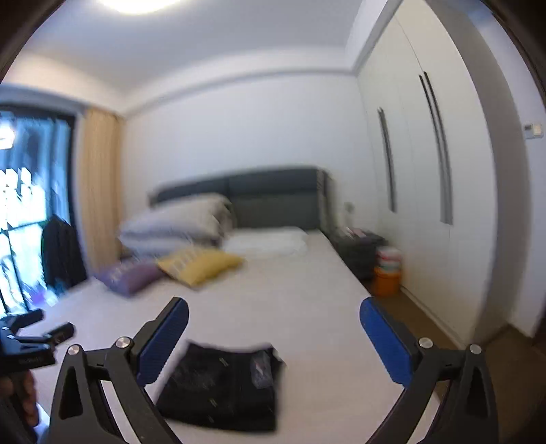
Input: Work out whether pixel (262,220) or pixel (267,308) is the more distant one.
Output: pixel (262,220)
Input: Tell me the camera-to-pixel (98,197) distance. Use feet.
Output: 5.7
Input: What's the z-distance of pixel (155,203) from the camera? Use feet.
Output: 6.5
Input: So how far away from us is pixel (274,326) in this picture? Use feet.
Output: 2.1
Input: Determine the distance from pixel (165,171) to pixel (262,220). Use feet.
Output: 4.1
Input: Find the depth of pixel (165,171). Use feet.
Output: 6.6
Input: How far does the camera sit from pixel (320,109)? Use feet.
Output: 5.9
